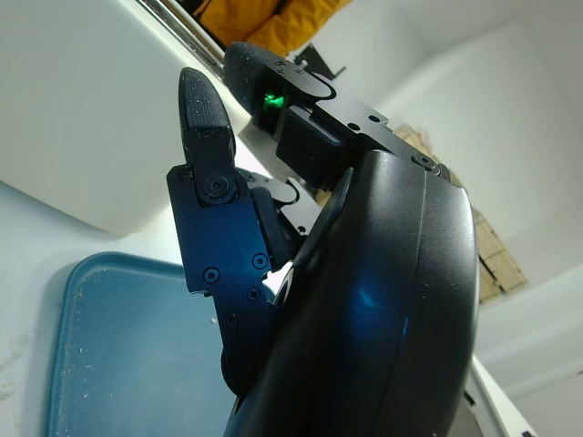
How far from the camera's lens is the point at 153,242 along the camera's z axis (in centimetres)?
24.2

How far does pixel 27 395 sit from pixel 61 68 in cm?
17.7

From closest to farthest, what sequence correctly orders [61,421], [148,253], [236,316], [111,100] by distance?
[236,316] → [61,421] → [111,100] → [148,253]

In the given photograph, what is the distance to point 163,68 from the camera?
0.536 feet

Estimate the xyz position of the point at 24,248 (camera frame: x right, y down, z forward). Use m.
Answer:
(-0.162, 0.022, 0.169)

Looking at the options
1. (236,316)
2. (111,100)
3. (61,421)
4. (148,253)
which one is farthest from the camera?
(148,253)

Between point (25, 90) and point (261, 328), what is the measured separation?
201mm

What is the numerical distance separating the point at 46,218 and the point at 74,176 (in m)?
0.04

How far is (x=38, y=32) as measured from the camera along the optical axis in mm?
142

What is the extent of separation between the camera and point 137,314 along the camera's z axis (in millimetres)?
194

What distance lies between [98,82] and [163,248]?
137mm

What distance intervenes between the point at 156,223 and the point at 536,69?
2912 mm

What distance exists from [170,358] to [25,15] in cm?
22.2

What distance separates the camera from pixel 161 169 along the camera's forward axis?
0.21 m

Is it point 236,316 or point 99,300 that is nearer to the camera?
point 236,316

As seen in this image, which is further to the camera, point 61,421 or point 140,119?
point 140,119

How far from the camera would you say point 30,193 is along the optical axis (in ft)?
0.63

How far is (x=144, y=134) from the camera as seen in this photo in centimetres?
18.6

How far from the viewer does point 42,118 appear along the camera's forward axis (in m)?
0.17

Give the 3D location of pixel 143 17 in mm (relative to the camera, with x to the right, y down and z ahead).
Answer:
(-76, -108, 149)

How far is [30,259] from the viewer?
0.17 meters

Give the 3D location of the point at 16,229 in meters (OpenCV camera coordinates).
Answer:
(-0.169, 0.010, 0.171)
